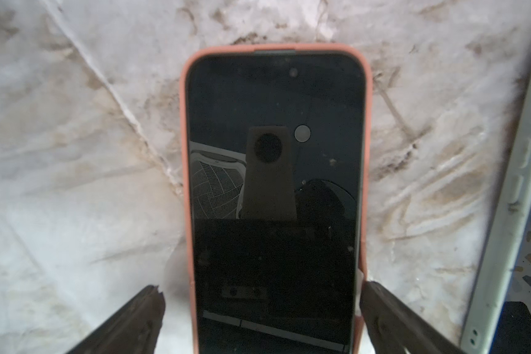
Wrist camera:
<question>find the forward offset of the phone at (275, 104) from the fingertips along the gripper's axis
Report lengths in mm.</question>
<answer>The phone at (275, 104) is 24 mm ahead.</answer>
<question>To line the hand up with the phone at (275, 104), how far left or right, and how far up or down in mm?</question>
<answer>Slide 5 mm to the right and 74 mm up.</answer>
